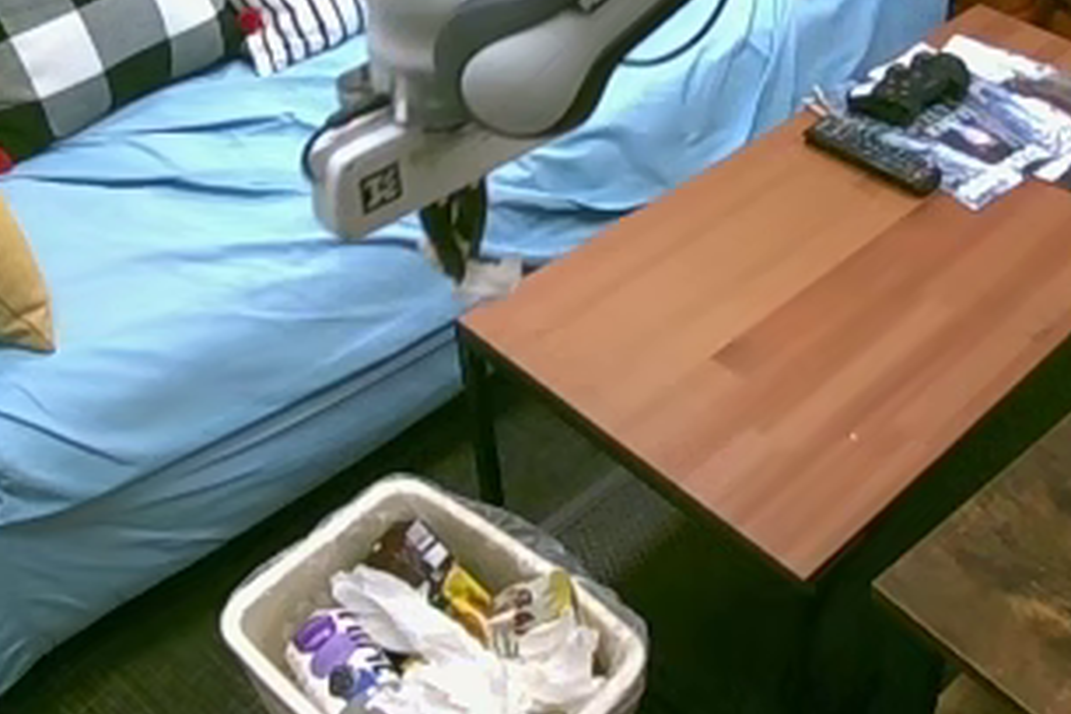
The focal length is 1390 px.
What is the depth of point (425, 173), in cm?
98.7
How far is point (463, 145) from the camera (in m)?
1.000
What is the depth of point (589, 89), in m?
0.823
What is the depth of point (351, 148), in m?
0.931
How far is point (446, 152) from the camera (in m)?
0.992
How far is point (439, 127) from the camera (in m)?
0.966
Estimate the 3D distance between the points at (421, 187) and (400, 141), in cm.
4.8
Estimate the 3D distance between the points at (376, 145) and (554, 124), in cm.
17.3
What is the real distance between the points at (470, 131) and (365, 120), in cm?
8.4
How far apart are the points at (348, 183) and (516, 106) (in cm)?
18.6
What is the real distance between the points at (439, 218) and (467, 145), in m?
0.068
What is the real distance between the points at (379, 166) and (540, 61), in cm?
21.0
